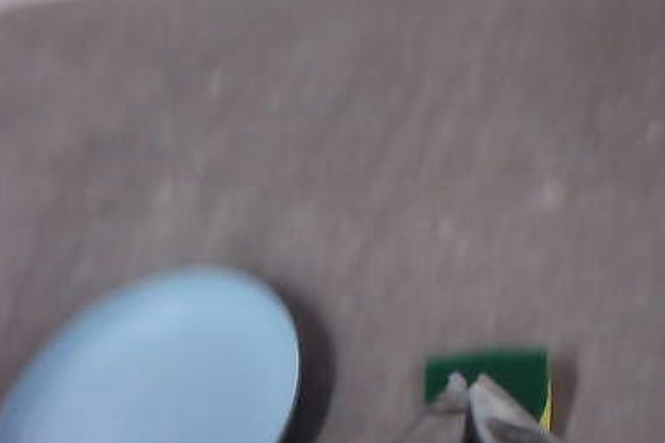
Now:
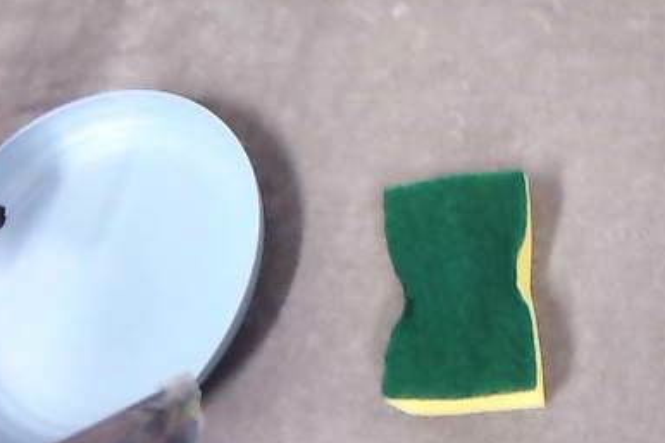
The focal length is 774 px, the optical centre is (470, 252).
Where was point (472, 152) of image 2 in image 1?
[501, 339]
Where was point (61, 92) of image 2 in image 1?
[148, 277]
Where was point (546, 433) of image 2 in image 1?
out of view
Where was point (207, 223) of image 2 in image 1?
[264, 387]
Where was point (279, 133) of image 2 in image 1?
[335, 317]
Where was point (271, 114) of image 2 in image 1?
[329, 302]
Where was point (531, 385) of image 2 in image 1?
out of view
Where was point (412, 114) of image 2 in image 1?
[451, 307]
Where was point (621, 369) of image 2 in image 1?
out of view
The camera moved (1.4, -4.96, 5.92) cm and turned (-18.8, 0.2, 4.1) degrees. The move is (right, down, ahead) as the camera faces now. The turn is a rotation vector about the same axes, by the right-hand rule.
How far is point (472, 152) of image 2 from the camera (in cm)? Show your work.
Same point in image 1: (501, 339)
Lens distortion: small
Without the rotation = (501, 339) rotated by (18.8, -0.2, -4.1) degrees = (496, 80)
Parallax in y = 80 - 152 = -72 px
Pixels from centre = 80 - 252 = -172 px
Depth = (focal length * move down - pixels from centre * move ahead) / parallax = (774 * (-4.96) - (-172) * 5.92) / (-72) = (-3839.04 - (-1018.24)) / (-72) = -2820.8 / (-72) = 39.2 cm
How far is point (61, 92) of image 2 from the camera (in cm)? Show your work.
Same point in image 1: (148, 277)
Lens distortion: small
Without the rotation = (148, 277) rotated by (18.8, -0.2, -4.1) degrees = (125, 41)
Parallax in x = 125 - 61 = 64 px
Pixels from centre = 125 - 470 = -345 px
Depth = (focal length * move right - pixels from centre * move ahead) / parallax = (774 * 1.4 - (-345) * 5.92) / 64 = (1083.6 - (-2042.4)) / 64 = 3126 / 64 = 48.8 cm
